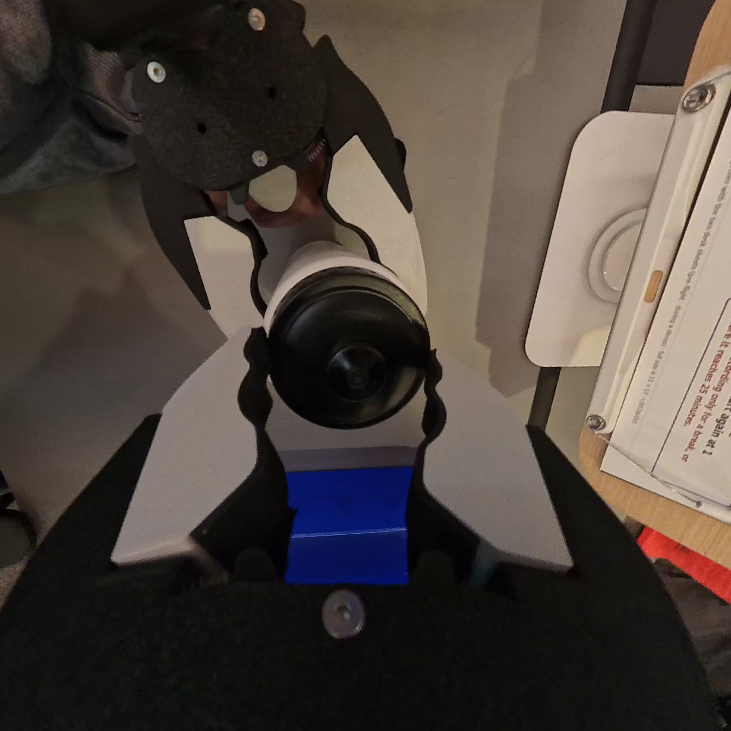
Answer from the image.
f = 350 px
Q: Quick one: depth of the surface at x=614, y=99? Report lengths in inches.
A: Approximately 12.0 inches
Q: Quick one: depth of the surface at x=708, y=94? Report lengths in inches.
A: Approximately 7.2 inches
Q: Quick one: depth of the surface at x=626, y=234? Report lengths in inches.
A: Approximately 13.3 inches
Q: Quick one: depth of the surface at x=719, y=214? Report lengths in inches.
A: Approximately 7.9 inches
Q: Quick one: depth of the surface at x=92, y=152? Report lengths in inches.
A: Approximately 8.8 inches
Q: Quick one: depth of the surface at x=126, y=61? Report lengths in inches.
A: Approximately 4.9 inches
